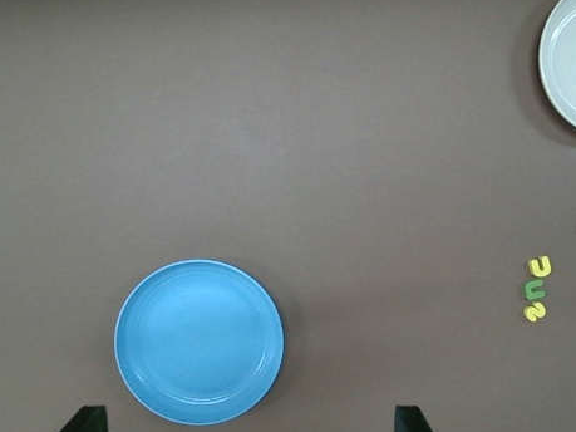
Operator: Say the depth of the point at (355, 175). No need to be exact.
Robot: Somewhere near 60 centimeters.
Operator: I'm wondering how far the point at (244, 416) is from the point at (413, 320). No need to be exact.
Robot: That's roughly 24 centimeters.
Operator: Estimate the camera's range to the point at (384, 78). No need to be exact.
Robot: 60 centimeters from the camera.
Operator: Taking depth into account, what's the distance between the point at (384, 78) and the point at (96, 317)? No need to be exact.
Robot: They're about 46 centimeters apart.
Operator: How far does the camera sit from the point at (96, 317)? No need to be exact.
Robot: Its depth is about 58 centimeters.
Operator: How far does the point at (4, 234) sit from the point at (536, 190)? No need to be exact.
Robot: Straight line: 66 centimeters.
